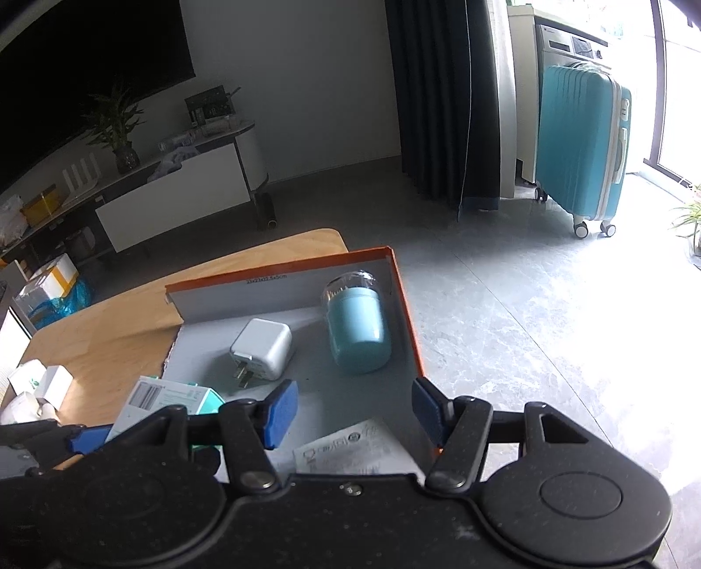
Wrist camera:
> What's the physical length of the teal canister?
0.078 meters
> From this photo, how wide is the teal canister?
0.043 meters
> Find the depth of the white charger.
0.236 meters
